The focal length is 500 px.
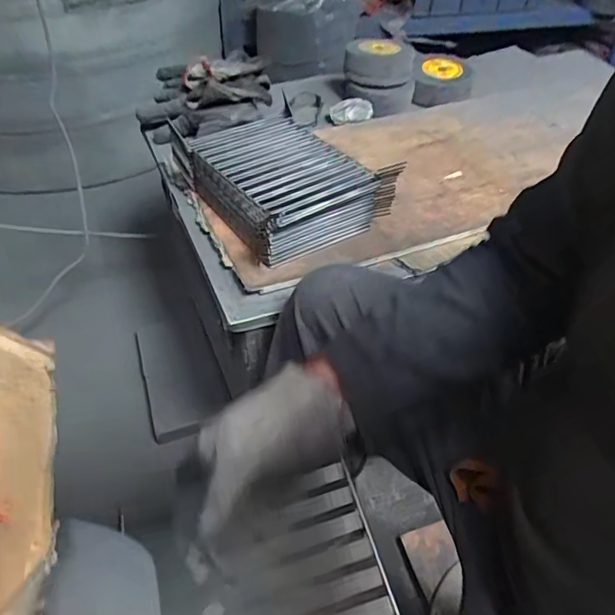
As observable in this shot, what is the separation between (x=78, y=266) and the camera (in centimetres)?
122.9

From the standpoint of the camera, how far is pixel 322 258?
0.721 meters

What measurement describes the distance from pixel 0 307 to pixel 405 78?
118.0cm

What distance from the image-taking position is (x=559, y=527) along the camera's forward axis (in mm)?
329

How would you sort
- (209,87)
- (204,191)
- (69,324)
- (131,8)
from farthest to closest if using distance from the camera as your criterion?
(131,8)
(69,324)
(209,87)
(204,191)

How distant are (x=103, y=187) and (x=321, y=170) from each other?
1128 mm

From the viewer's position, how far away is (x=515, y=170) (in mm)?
941

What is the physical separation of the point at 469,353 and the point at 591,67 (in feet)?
3.903

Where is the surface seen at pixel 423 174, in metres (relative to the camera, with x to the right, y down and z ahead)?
(0.204, -0.233, 0.895)

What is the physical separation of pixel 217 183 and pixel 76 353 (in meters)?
0.692

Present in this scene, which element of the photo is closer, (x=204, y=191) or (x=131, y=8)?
(x=204, y=191)

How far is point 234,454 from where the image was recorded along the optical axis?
357mm

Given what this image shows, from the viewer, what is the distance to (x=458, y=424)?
46.8cm

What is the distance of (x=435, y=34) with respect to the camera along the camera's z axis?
7.431 ft

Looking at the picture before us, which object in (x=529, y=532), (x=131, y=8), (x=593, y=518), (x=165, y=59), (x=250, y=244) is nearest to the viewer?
(x=593, y=518)

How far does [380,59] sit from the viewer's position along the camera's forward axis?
1.050 meters

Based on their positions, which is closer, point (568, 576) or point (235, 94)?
point (568, 576)

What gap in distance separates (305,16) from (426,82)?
89.8 cm

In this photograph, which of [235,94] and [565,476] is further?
[235,94]

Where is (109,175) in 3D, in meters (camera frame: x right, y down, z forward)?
(-0.631, -0.420, 1.623)

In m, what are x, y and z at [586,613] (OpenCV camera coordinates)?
(0.170, 0.186, 0.301)

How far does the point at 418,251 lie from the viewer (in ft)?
2.498

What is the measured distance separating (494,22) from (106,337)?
7.752 feet
